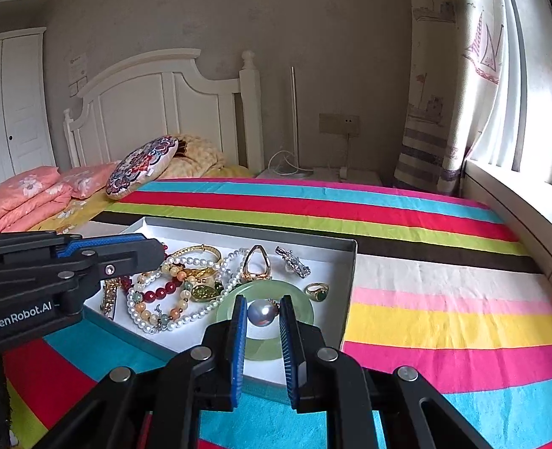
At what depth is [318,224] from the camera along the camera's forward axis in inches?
14.54

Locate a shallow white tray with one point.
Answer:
(348, 282)

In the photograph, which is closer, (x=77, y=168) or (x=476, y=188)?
(x=476, y=188)

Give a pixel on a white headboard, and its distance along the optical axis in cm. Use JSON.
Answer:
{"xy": [157, 101], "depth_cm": 118.8}

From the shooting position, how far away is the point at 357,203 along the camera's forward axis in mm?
430

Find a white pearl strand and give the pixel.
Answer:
[191, 321]

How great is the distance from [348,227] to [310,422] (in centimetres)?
27.1

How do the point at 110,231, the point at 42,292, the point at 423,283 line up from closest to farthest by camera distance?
the point at 42,292 → the point at 423,283 → the point at 110,231

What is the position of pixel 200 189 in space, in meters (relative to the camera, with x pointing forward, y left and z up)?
(0.533, 0.159, 0.076)

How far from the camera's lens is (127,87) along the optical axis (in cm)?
118.0

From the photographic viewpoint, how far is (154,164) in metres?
0.906

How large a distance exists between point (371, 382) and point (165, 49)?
4.806 feet

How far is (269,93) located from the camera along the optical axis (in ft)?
3.562

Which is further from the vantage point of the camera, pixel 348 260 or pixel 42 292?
pixel 348 260

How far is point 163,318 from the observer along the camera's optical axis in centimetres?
20.4

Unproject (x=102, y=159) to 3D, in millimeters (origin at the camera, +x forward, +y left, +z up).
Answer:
(1476, 1194, 476)

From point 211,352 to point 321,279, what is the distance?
19.2cm

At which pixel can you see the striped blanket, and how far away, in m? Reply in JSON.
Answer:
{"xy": [427, 321], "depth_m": 0.198}

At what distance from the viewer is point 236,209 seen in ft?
1.410

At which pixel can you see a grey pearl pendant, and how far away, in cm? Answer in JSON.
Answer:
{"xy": [262, 314], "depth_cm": 12.0}

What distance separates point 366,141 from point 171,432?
1191 millimetres

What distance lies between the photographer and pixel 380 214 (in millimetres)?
393

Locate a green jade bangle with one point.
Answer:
[301, 294]
